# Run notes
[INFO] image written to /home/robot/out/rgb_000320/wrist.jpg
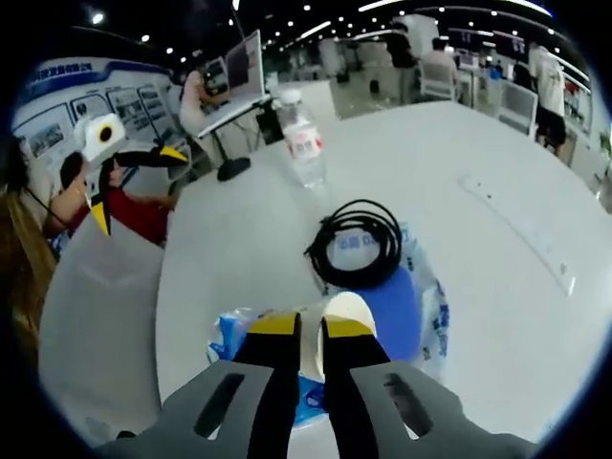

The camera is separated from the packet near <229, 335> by 17.1 centimetres.
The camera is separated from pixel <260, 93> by 52.5 centimetres.
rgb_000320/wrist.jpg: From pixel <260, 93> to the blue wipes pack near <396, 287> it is 63.6 centimetres.
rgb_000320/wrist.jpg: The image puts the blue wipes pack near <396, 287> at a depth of 19.0 centimetres.
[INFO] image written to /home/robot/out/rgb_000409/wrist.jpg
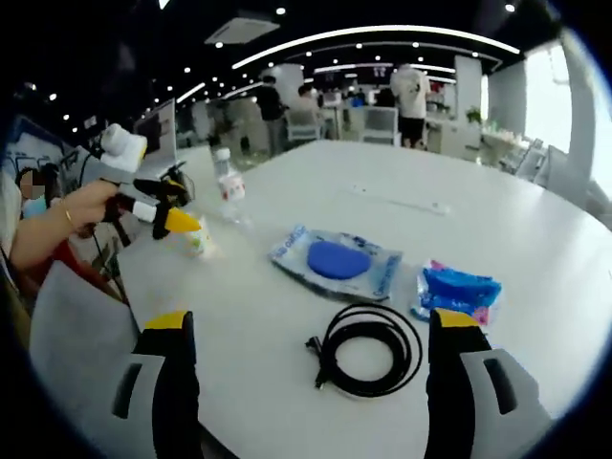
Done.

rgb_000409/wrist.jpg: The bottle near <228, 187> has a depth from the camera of 40.9 centimetres.
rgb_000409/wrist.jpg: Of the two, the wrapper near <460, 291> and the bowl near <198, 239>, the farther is the bowl.
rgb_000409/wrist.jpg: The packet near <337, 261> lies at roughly 31.4 centimetres from the camera.
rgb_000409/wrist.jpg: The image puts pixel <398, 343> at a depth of 19.3 centimetres.
